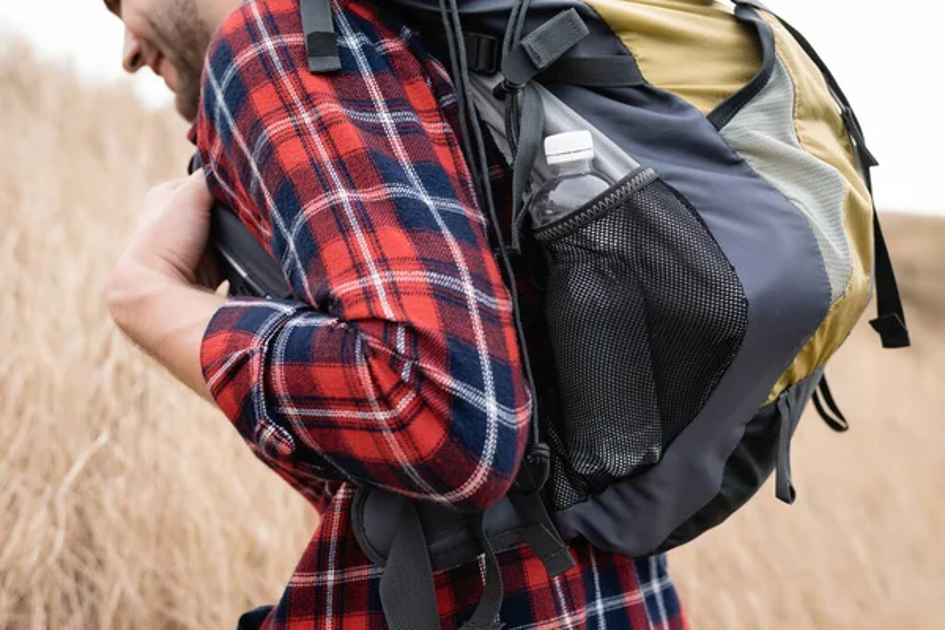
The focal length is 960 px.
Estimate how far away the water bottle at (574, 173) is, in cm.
88.8
